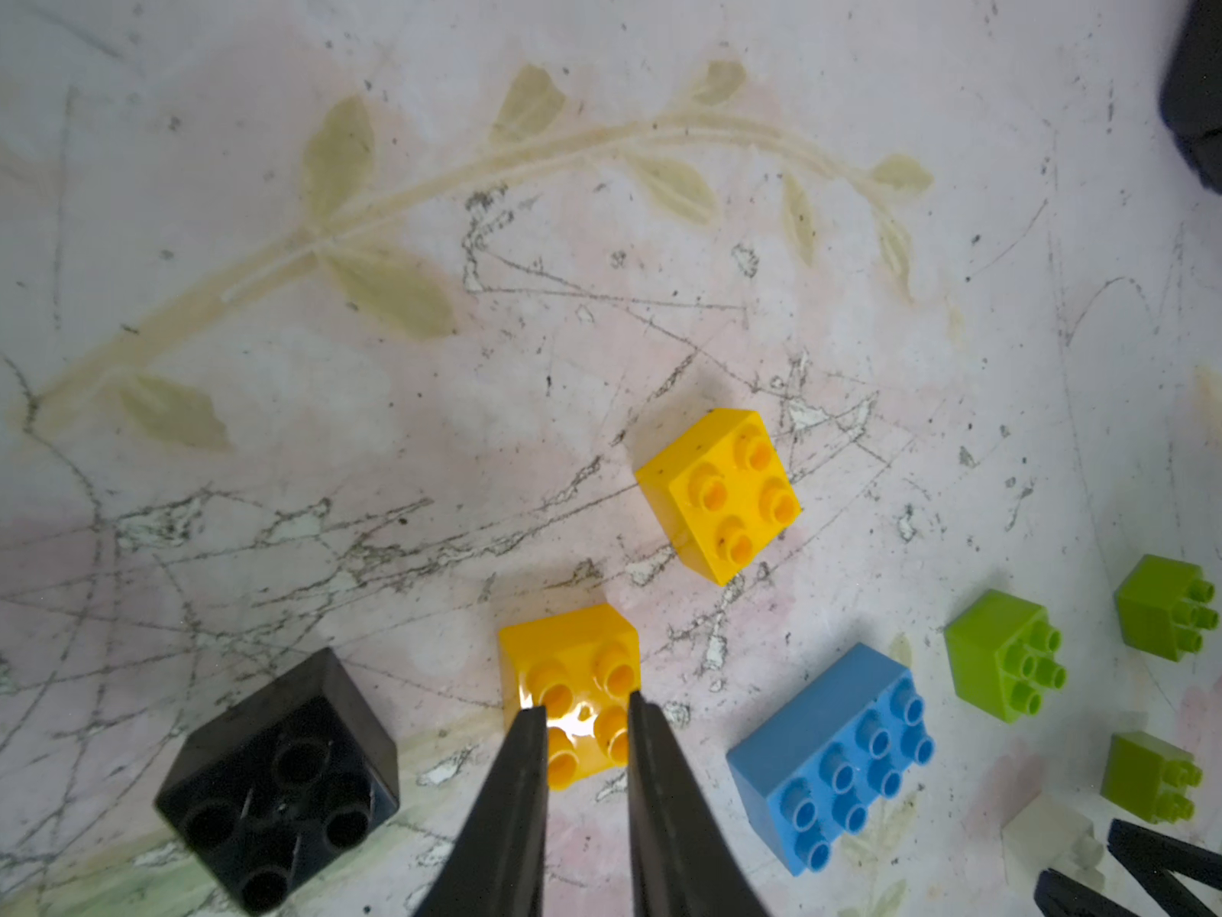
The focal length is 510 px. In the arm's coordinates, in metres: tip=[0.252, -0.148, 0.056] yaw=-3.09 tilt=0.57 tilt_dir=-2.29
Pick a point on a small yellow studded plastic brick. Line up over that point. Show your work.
Small yellow studded plastic brick: pixel (570, 642)
Going straight down, the gripper lands at: (551, 681)
Offset right in the image ≈ 0.006 m
Offset up in the image ≈ 0.006 m
Image right, in the arm's axes = (cos(yaw), sin(yaw)) = (cos(-3.09), sin(-3.09)) = (-0.999, -0.052)
Image up, in the arm's axes = (-sin(yaw), cos(yaw)) = (0.052, -0.999)
Move = offset right · image right + offset up · image up = 0.006 · (-0.999, -0.052) + 0.006 · (0.052, -0.999) = (-0.006, -0.006) m
Target = tip + move = (0.252, -0.148) + (-0.006, -0.006) = (0.246, -0.154) m
Length of the move = √((-0.006)² + (-0.006)²) = 0.008 m
Lined up before moving (within 0.02 m)? 0.008 < 0.02, so yes
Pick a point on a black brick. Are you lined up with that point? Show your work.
Black brick: pixel (280, 772)
Going straight down, the gripper lands at: (551, 681)
Offset right in the image ≈ -0.052 m
Offset up in the image ≈ -0.004 m
Image right, in the arm's axes = (cos(yaw), sin(yaw)) = (cos(-3.09), sin(-3.09)) = (-0.999, -0.052)
Image up, in the arm's axes = (-sin(yaw), cos(yaw)) = (0.052, -0.999)
Move = offset right · image right + offset up · image up = -0.052 · (-0.999, -0.052) + (-0.004) · (0.052, -0.999) = (0.052, 0.007) m
Target = tip + move = (0.252, -0.148) + (0.052, 0.007) = (0.304, -0.141) m
Length of the move = √(0.052² + 0.007²) = 0.052 m
Lined up (within 0.02 m)? 0.052 ≥ 0.02, so no
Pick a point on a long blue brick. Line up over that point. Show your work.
Long blue brick: pixel (829, 755)
Going straight down, the gripper lands at: (551, 681)
Offset right in the image ≈ 0.090 m
Offset up in the image ≈ -0.042 m
Image right, in the arm's axes = (cos(yaw), sin(yaw)) = (cos(-3.09), sin(-3.09)) = (-0.999, -0.052)
Image up, in the arm's axes = (-sin(yaw), cos(yaw)) = (0.052, -0.999)
Move = offset right · image right + offset up · image up = 0.090 · (-0.999, -0.052) + (-0.042) · (0.052, -0.999) = (-0.092, 0.037) m
Target = tip + move = (0.252, -0.148) + (-0.092, 0.037) = (0.160, -0.111) m
Length of the move = √((-0.092)² + 0.037²) = 0.099 m
Lined up before moving (within 0.02 m)? 0.099 ≥ 0.02, so no
